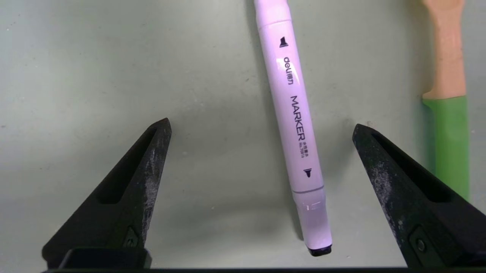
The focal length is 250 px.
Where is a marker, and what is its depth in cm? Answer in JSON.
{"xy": [274, 20], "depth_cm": 10.8}
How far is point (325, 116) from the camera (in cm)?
13.0
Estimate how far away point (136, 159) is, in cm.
9.2
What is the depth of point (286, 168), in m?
0.124
